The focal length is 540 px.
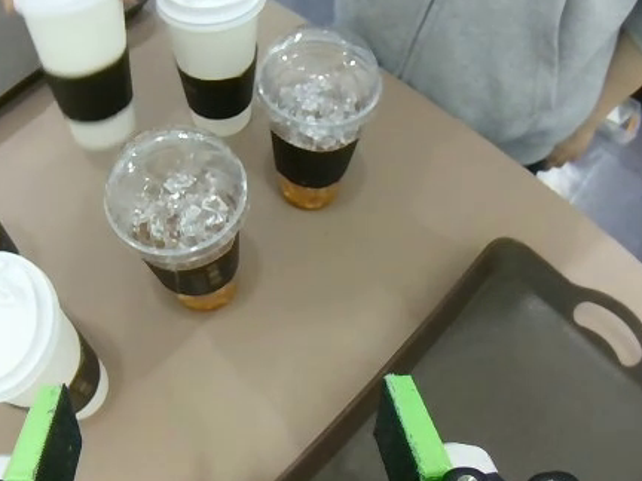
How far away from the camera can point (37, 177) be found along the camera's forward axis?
49.1 cm

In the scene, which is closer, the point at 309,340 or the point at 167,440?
the point at 167,440

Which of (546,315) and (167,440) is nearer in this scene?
(167,440)

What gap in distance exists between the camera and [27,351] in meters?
0.252

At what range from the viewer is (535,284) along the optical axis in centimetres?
47.0

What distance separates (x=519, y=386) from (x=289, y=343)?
0.661 ft

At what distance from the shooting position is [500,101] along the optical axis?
55.7 cm

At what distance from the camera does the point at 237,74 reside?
456mm

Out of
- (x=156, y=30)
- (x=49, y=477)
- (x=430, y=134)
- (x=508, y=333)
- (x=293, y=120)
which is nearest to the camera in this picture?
(x=49, y=477)

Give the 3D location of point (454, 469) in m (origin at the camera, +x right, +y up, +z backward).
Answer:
(0.026, -0.043, -0.094)

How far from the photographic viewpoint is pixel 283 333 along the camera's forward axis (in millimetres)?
443

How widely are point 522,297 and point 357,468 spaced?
21.3cm

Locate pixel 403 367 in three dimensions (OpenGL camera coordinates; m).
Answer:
(0.067, -0.102, -0.425)

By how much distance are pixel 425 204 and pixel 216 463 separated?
0.302 metres

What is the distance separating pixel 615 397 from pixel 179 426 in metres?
0.385

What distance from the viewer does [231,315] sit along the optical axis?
0.446 m

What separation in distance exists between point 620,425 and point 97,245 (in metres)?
0.508

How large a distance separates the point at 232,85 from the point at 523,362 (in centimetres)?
35.7

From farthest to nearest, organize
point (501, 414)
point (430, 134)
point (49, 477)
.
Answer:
point (430, 134) > point (501, 414) > point (49, 477)

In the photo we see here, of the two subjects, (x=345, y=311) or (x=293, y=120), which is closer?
(x=293, y=120)

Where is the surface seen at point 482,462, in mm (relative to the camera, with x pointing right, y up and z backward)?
(33, -45, -100)

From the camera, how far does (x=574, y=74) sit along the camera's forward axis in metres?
0.501

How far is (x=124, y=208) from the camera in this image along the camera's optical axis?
11.97 inches
